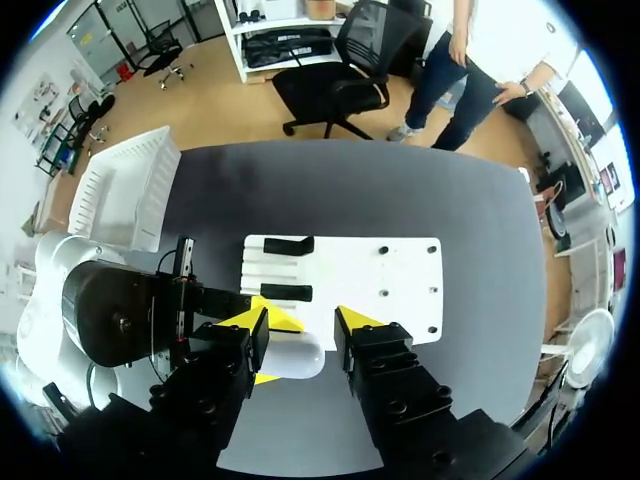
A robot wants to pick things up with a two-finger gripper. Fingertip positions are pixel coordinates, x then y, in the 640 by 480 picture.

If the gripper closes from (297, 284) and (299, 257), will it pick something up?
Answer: No

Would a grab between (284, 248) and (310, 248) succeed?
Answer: No

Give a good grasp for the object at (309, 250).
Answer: [[289, 263], [290, 234]]

